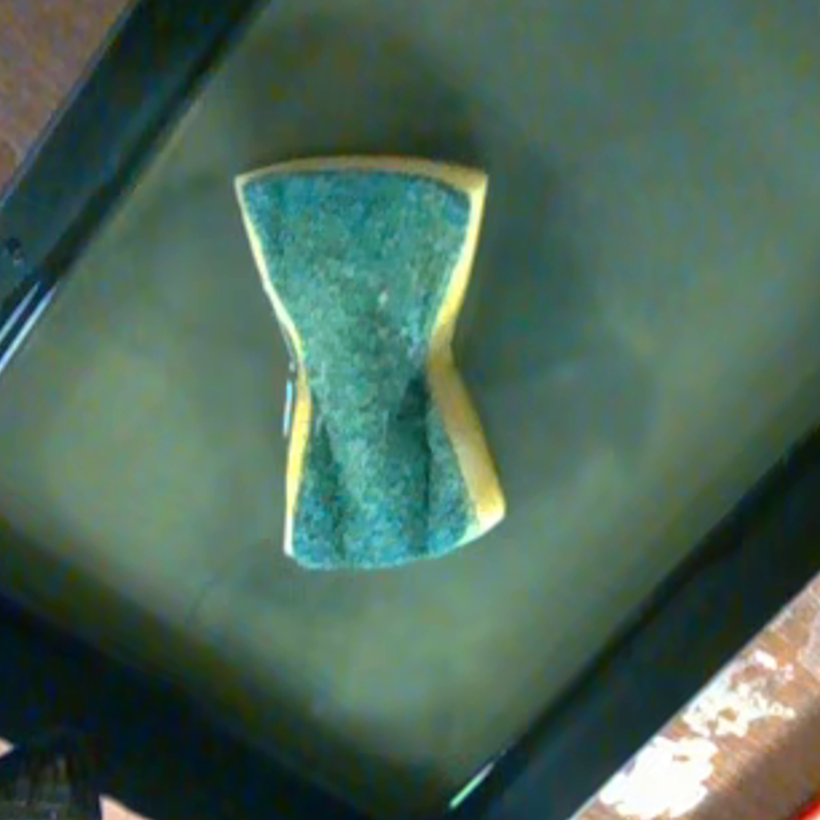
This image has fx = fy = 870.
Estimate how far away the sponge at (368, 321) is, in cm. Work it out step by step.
Real span ≈ 9.0 cm
Opposite edges: (359, 159), (382, 565)
Span in pixels = √((382 - 359)² + (565 - 159)²) = 407 px
Distance from the camera = focal length × real span / span in pixels = 870 × 9.0 / 407 = 19.2 cm
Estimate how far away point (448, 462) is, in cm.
19.9
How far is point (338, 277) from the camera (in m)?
0.179
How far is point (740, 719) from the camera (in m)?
0.271
